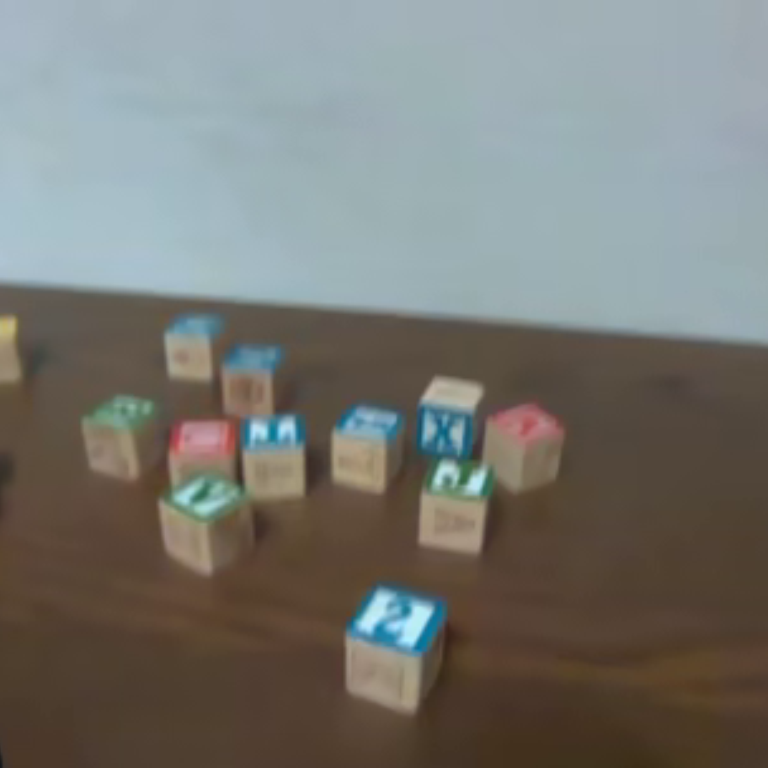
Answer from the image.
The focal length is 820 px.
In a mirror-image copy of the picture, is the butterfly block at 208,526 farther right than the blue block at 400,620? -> yes
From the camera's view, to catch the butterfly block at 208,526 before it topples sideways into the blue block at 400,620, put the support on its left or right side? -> right
